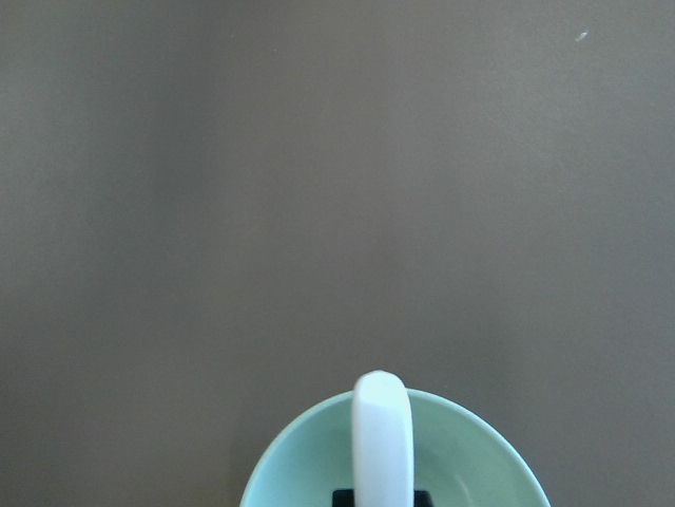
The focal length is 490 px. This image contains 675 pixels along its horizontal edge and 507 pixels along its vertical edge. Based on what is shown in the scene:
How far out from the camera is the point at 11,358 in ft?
1.04

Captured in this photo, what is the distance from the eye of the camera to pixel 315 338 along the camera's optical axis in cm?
28.3

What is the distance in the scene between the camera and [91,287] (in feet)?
1.05

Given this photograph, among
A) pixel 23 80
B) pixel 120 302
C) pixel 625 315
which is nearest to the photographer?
pixel 625 315

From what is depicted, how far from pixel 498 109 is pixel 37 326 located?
12.87 inches

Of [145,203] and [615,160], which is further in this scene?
[145,203]

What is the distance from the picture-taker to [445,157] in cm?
29.9

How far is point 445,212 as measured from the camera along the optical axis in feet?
0.95

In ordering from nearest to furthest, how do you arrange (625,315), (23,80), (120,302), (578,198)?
(625,315) → (578,198) → (120,302) → (23,80)

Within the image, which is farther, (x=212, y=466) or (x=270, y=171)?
(x=270, y=171)

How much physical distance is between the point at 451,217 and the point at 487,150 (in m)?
0.05

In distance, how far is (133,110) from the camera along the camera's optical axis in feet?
1.16

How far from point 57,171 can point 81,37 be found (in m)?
0.12

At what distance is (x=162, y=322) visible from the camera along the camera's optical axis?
0.30 metres

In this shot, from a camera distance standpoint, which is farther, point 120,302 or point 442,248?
point 120,302

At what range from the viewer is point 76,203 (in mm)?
340

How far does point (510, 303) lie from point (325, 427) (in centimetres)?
12.0

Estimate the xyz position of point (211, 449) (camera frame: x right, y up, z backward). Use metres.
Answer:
(-0.072, -0.112, -0.276)

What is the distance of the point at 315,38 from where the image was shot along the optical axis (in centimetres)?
34.2

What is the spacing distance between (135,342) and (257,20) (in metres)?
0.24

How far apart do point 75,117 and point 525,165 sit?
319 mm

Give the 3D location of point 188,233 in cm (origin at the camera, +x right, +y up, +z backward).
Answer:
(-9.8, 1.2, -31.7)

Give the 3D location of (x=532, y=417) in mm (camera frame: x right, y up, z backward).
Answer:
(99, -85, -251)
